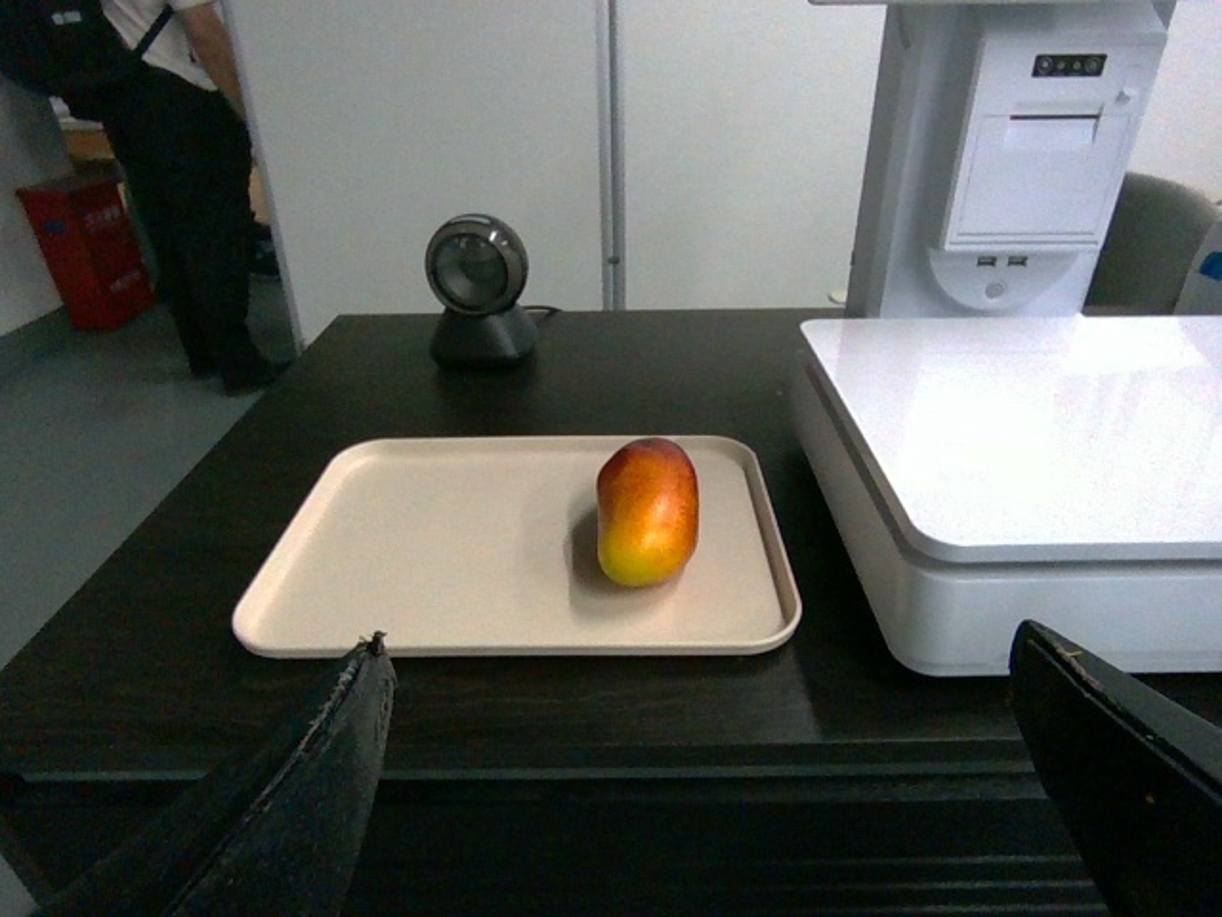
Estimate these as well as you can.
1. How wide is the mango, so I know how far to open the claw? Tell me briefly.
About 5.7 centimetres, judging by the image.
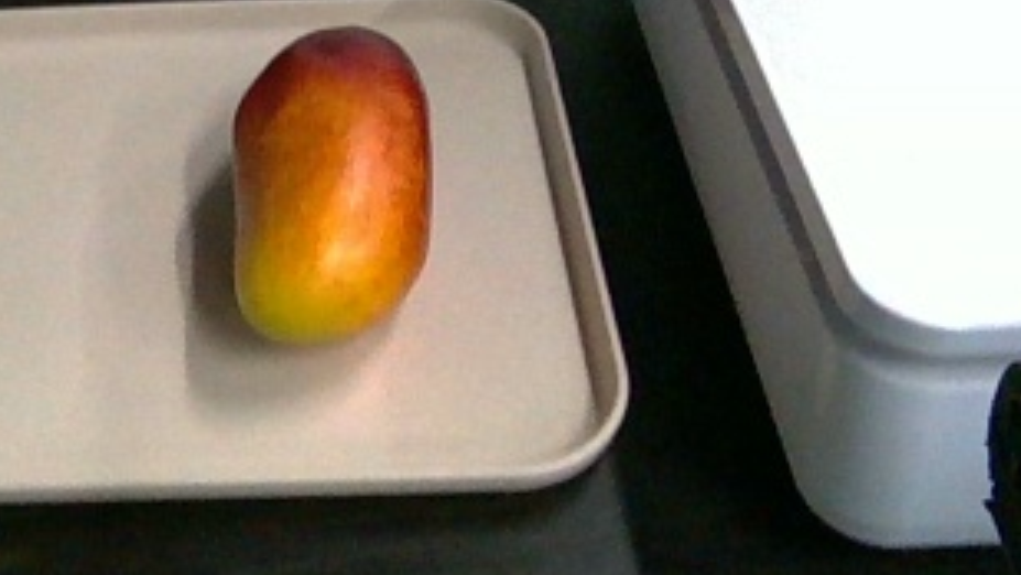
2. How wide is the dark red mango, so I know how far to open the claw? Tell me briefly.
About 5.9 centimetres, judging by the image.
